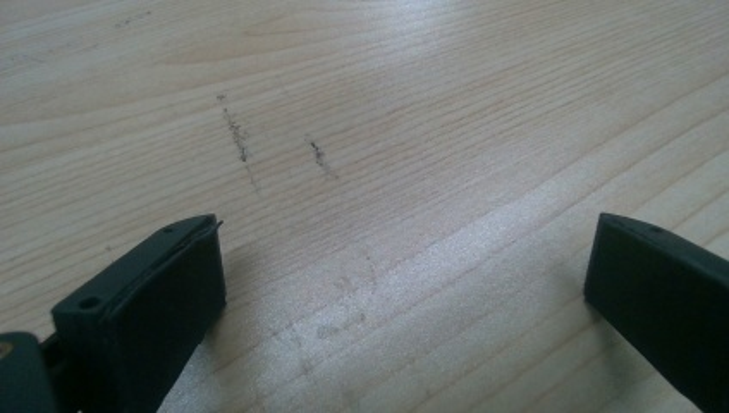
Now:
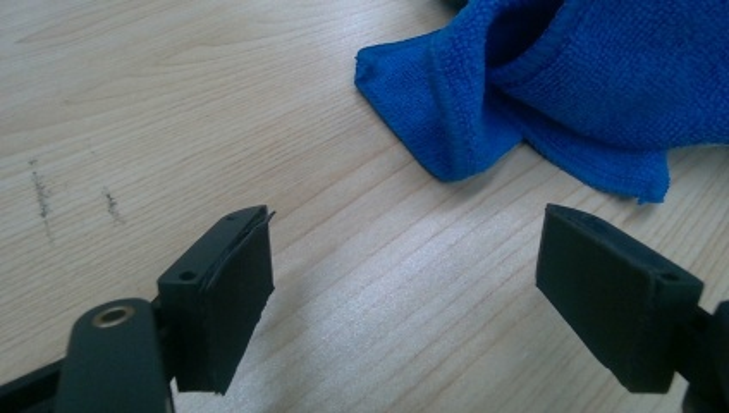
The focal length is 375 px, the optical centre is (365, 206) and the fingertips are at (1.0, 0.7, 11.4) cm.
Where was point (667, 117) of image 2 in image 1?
out of view
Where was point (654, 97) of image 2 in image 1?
out of view
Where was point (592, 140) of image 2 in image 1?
out of view
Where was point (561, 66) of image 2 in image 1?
out of view
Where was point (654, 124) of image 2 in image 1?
out of view
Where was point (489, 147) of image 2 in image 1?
out of view
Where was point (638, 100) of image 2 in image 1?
out of view
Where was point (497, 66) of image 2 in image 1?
out of view
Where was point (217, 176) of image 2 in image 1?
[437, 134]
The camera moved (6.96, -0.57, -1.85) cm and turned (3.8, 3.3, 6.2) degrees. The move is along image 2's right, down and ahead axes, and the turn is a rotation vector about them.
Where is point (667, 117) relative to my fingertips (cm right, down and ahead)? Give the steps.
Match in image 1: out of view, so can't triangulate
Depth ≈ 12.3 cm
Right of the camera ≈ 10.1 cm
Down from the camera ≈ -3.0 cm
From the fingertips = (right, down, depth) − fingertips = (10.1, -3.0, 12.3) − (1.0, 0.7, 11.4) = (9.1, -3.7, 0.9) cm
Would the fingertips close on that exact spot? no
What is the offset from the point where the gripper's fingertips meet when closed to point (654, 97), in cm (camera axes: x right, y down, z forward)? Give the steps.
Match in image 1: out of view, so can't triangulate
Depth ≈ 12.0 cm
Right of the camera ≈ 9.4 cm
Down from the camera ≈ -3.5 cm
From the fingertips = (right, down, depth) − fingertips = (9.4, -3.5, 12.0) − (1.0, 0.7, 11.4) = (8.4, -4.2, 0.6) cm
Would the fingertips close on that exact spot? no
